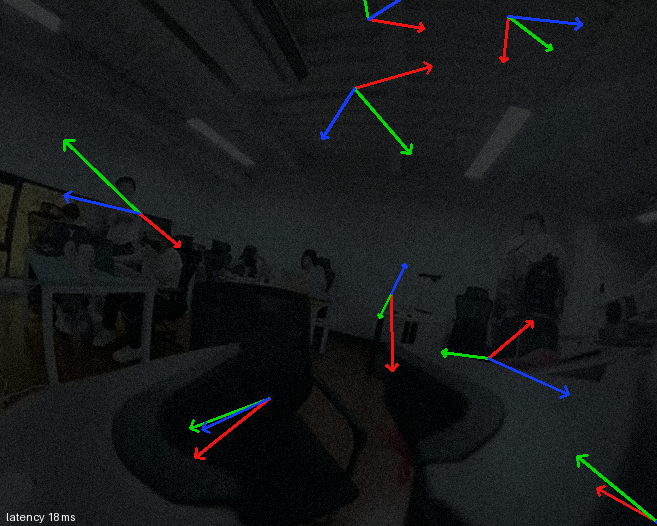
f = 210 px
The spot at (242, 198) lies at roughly 3.70 m from the camera.
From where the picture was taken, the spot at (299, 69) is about 1.35 m away.
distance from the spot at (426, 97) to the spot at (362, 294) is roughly 2.64 m
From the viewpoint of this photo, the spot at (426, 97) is 1.76 m away.
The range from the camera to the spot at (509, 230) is 2.85 m.
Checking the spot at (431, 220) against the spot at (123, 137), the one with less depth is the spot at (123, 137).
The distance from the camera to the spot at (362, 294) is 3.23 m.
